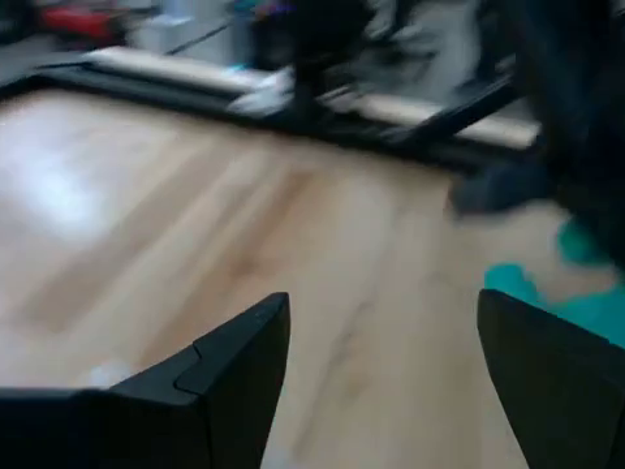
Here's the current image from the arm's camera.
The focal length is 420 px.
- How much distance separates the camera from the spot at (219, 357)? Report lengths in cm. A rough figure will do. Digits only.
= 7
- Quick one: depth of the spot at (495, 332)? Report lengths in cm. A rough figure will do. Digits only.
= 9
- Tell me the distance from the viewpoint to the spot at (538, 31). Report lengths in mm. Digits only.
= 198
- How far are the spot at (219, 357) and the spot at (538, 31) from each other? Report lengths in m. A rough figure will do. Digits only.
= 0.22
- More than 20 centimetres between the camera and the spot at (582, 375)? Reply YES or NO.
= NO
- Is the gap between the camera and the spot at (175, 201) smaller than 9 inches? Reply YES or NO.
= NO
